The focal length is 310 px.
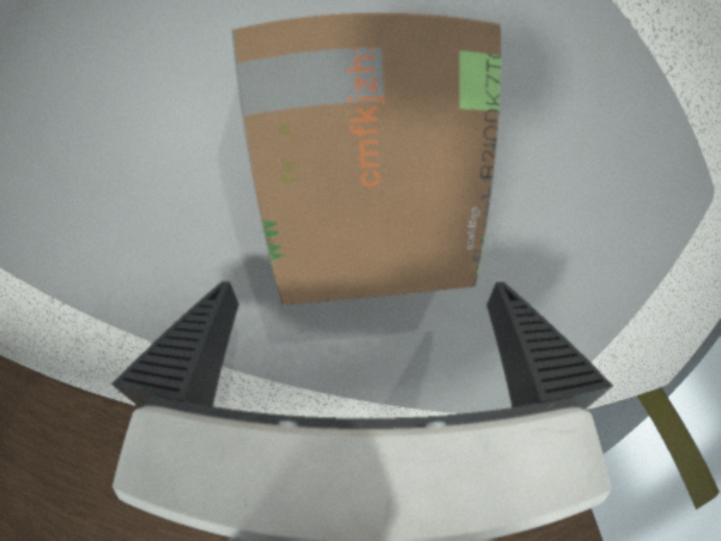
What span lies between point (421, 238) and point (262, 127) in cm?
5.9

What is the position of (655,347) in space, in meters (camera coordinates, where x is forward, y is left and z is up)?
(0.229, -0.326, -0.085)

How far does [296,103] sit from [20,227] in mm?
183

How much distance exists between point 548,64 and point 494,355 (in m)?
0.166

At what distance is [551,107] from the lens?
99mm

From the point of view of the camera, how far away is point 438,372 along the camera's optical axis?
0.611ft

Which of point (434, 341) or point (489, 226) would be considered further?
point (434, 341)

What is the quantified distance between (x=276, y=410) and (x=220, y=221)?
0.482 ft

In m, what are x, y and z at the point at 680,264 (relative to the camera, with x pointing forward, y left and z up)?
(0.162, -0.265, 0.005)

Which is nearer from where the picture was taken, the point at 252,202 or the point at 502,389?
the point at 252,202

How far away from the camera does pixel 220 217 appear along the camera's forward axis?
0.385 feet

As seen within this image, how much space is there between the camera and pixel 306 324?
153 mm

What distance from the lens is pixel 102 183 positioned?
101 mm

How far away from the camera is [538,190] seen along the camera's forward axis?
12.1cm

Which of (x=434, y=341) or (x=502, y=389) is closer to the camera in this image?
(x=434, y=341)

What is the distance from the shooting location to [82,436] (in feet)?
1.156

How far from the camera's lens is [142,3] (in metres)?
0.064
